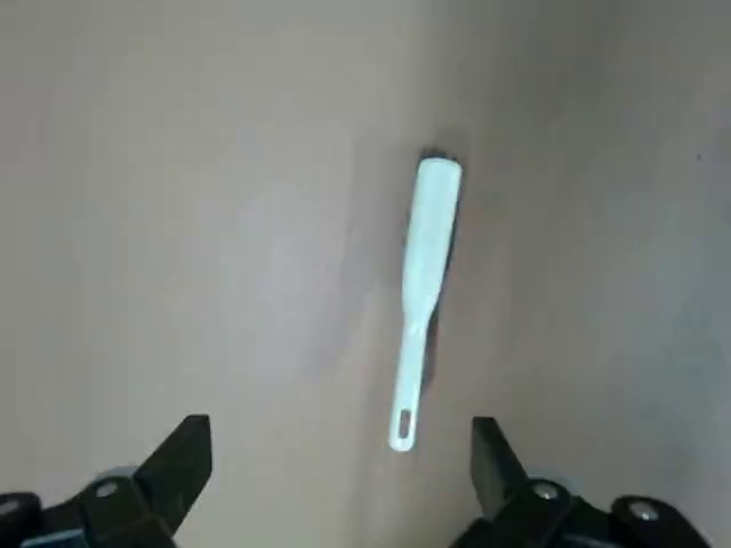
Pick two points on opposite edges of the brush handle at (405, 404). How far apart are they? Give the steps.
Actual span ≈ 12.0 cm
Endpoints: (400, 451), (415, 325)
Span in the image = √((415 - 400)² + (451 - 325)²) = 127 px
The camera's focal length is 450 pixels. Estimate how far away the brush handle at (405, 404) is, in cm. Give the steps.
Depth = focal length · actual span / span in the image = 450 · 12.0 / 127 = 42.5 cm
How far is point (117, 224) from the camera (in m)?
0.47
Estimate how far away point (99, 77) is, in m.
0.44
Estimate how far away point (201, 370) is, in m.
0.51
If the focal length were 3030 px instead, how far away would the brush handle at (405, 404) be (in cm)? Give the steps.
Depth = focal length · actual span / span in the image = 3030 · 12.0 / 127 = 286.3 cm
